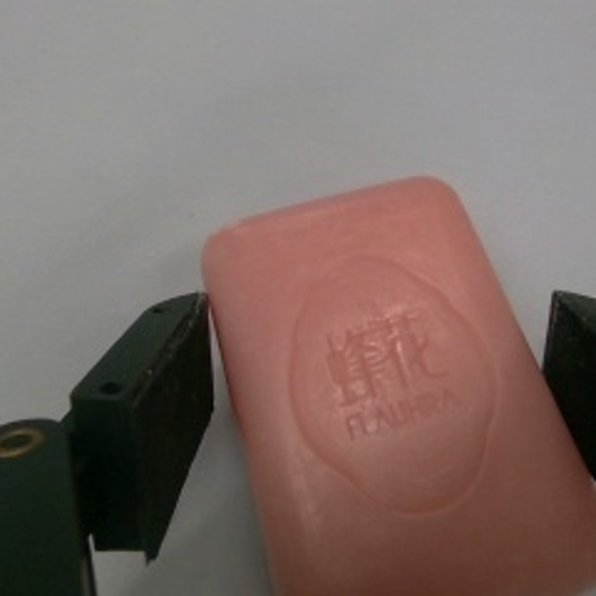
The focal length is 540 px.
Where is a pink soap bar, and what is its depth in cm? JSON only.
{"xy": [420, 480], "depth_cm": 8.2}
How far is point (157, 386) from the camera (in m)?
0.071
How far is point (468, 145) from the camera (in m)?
0.142
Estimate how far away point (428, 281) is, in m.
0.095
